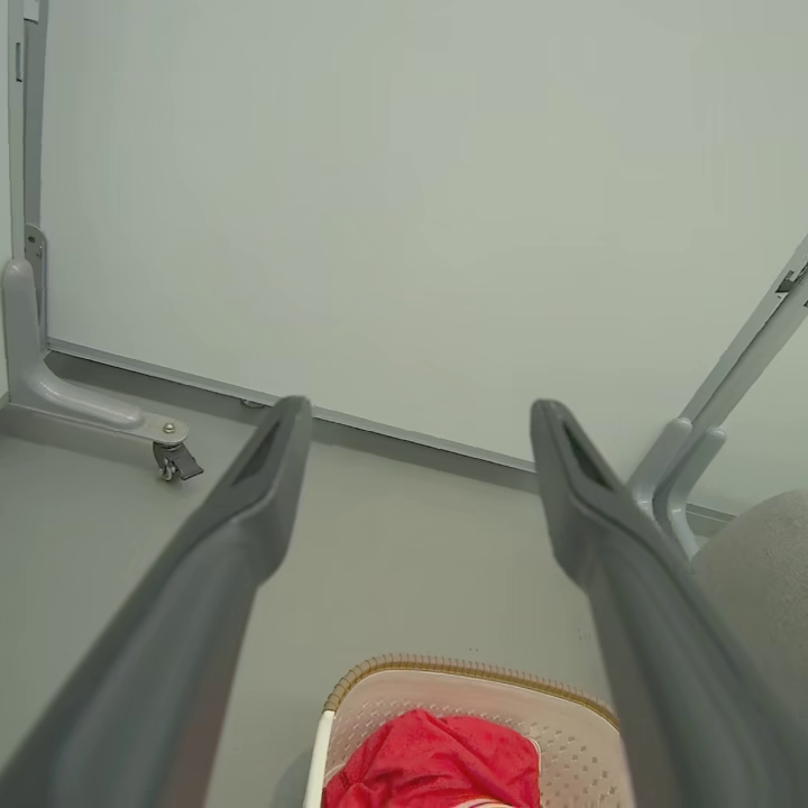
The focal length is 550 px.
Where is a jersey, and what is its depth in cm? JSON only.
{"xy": [439, 758], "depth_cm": 44.6}
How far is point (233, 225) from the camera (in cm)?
68.6
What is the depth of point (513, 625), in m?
0.723
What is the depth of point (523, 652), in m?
0.695
